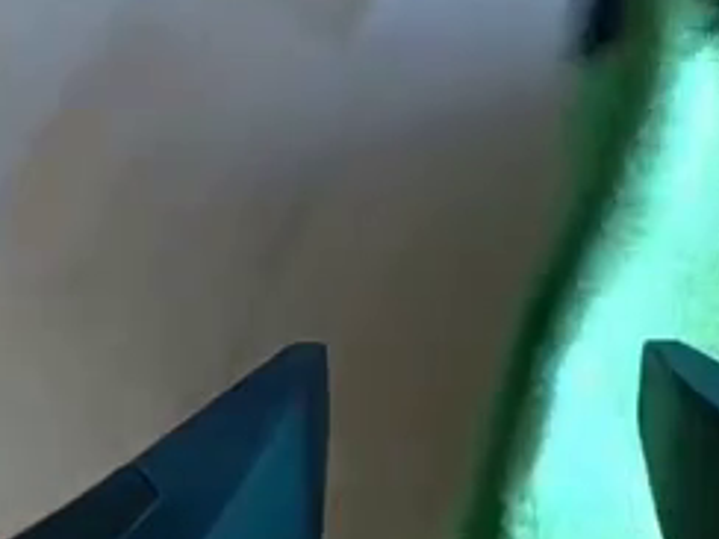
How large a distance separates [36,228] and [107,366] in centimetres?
2.4

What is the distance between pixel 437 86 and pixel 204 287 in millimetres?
61

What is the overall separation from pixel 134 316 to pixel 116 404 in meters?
0.01

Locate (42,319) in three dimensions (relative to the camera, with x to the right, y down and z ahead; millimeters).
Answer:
(-47, 7, 146)

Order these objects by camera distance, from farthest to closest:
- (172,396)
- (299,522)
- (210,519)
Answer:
(172,396) > (299,522) > (210,519)

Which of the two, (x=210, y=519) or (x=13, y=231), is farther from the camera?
(x=13, y=231)

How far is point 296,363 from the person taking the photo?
0.10 m

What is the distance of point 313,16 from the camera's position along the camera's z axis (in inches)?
7.02

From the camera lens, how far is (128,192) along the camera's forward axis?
157 millimetres

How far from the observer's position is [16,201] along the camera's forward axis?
0.493ft

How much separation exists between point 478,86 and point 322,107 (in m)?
0.03

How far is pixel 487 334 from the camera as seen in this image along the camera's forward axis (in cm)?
16.9

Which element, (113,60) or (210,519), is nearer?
(210,519)

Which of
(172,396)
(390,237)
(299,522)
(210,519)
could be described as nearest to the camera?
(210,519)

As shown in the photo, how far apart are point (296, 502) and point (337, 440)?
0.07 m

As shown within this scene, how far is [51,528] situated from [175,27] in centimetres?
11.9

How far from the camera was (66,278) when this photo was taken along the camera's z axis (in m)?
0.15

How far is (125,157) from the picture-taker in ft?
0.52

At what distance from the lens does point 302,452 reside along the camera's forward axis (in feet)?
0.29

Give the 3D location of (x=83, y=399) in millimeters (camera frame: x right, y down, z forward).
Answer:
(-41, 19, 144)

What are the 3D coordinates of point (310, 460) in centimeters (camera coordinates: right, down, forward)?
(-0.5, 1.8, 9.1)

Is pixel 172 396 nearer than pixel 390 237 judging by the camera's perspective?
Yes

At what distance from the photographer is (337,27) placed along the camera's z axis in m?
0.18
